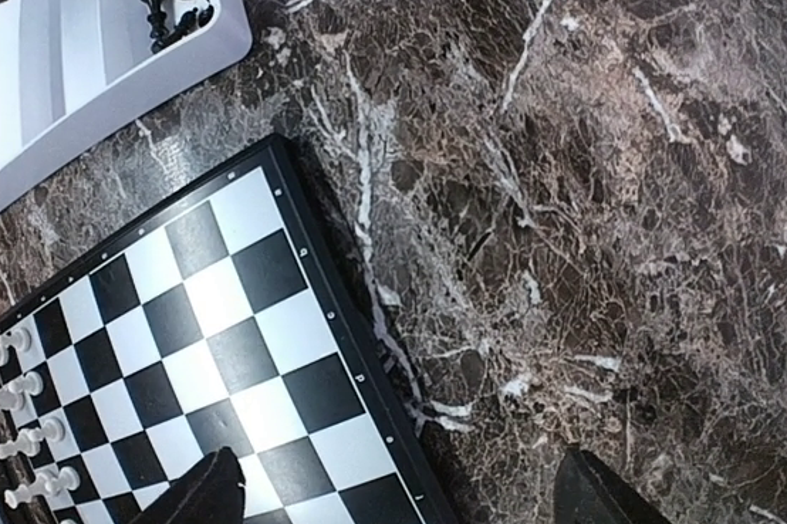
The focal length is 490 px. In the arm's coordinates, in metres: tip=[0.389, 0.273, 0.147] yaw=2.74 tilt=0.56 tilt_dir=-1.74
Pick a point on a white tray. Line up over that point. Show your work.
White tray: at (64, 73)
Going straight down, the gripper lands at: (440, 370)
Gap right in the image: about -0.257 m
Gap up in the image: about 0.185 m
Image right, in the arm's axes = (cos(yaw), sin(yaw)) = (cos(2.74), sin(2.74)) = (-0.920, 0.391)
Image up, in the arm's axes = (-sin(yaw), cos(yaw)) = (-0.391, -0.920)
Move = gap right * image right + gap up * image up = -0.257 * (-0.920, 0.391) + 0.185 * (-0.391, -0.920) = (0.164, -0.271) m
Goal = tip + move = (0.389, 0.273) + (0.164, -0.271) = (0.553, 0.002) m
Length of the move = sqrt(0.164^2 + (-0.271)^2) = 0.317 m
Lined up to begin with (within 0.02 m)? 0.317 >= 0.02, so no
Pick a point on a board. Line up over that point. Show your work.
Board: at (203, 333)
Going straight down, the gripper lands at: (440, 370)
Gap right in the image: about -0.117 m
Gap up in the image: about 0.017 m
Image right, in the arm's axes = (cos(yaw), sin(yaw)) = (cos(2.74), sin(2.74)) = (-0.920, 0.391)
Image up, in the arm's axes = (-sin(yaw), cos(yaw)) = (-0.391, -0.920)
Move = gap right * image right + gap up * image up = -0.117 * (-0.920, 0.391) + 0.017 * (-0.391, -0.920) = (0.101, -0.061) m
Goal = tip + move = (0.389, 0.273) + (0.101, -0.061) = (0.490, 0.212) m
Length of the move = sqrt(0.101^2 + (-0.061)^2) = 0.118 m
Lined up to begin with (within 0.02 m)? 0.118 >= 0.02, so no
